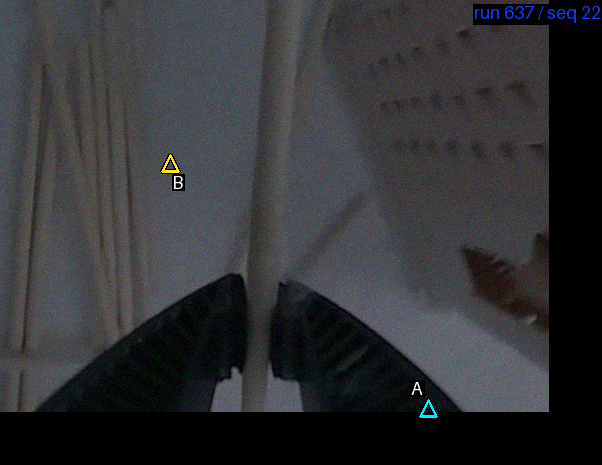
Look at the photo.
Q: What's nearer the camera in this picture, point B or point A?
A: point A
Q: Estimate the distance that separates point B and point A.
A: about 188 mm
